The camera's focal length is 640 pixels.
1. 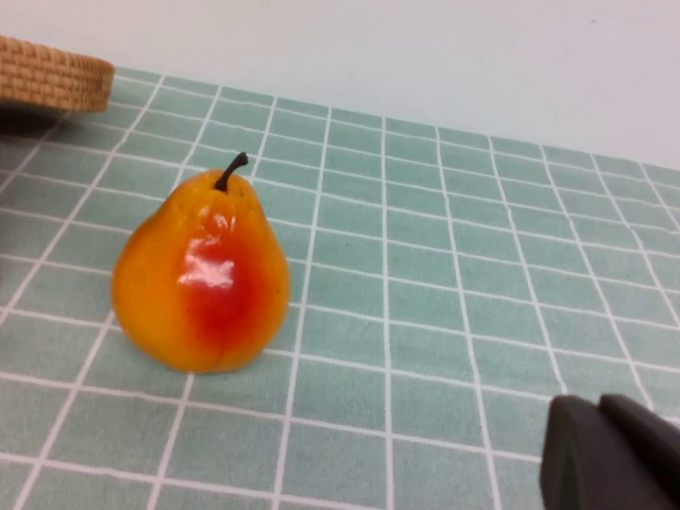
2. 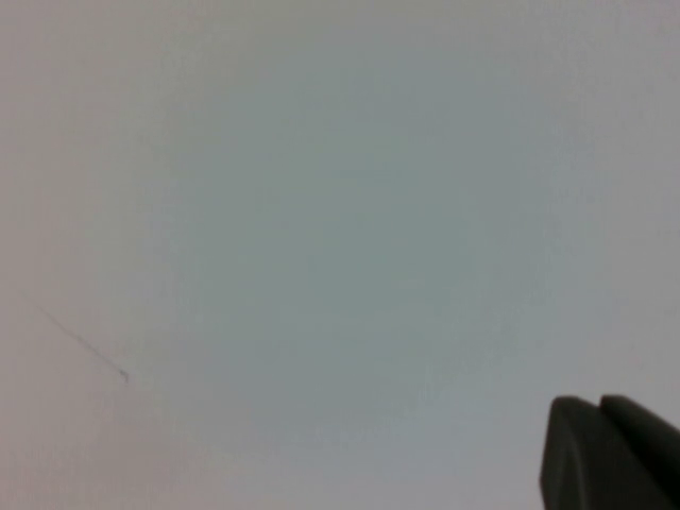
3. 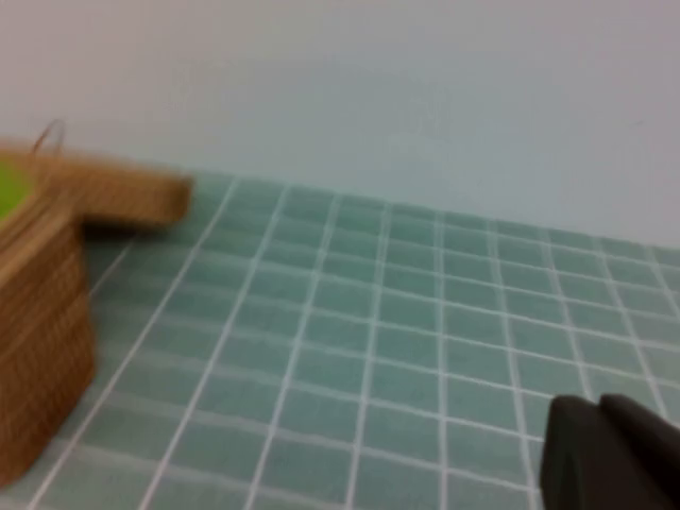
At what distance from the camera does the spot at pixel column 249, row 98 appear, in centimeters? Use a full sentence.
Measured from the camera, the spot at pixel column 249, row 98 is 58.5 cm away.
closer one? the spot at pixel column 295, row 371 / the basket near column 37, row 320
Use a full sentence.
Comparing the spot at pixel column 295, row 371 and the basket near column 37, row 320, the smaller distance from the camera belongs to the basket near column 37, row 320.
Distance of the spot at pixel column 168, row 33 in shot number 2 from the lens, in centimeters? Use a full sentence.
The spot at pixel column 168, row 33 in shot number 2 lies at roughly 38.8 cm from the camera.
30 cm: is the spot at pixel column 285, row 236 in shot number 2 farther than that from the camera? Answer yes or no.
Yes.
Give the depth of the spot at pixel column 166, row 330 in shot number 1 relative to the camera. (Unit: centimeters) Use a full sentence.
The spot at pixel column 166, row 330 in shot number 1 lies at roughly 29.7 cm from the camera.
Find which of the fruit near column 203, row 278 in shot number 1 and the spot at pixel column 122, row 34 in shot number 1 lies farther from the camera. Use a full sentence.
Between the spot at pixel column 122, row 34 in shot number 1 and the fruit near column 203, row 278 in shot number 1, the one that lies farther from the camera is the spot at pixel column 122, row 34 in shot number 1.
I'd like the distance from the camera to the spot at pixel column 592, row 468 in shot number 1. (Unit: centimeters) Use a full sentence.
The scene depth at the spot at pixel column 592, row 468 in shot number 1 is 8.9 cm.
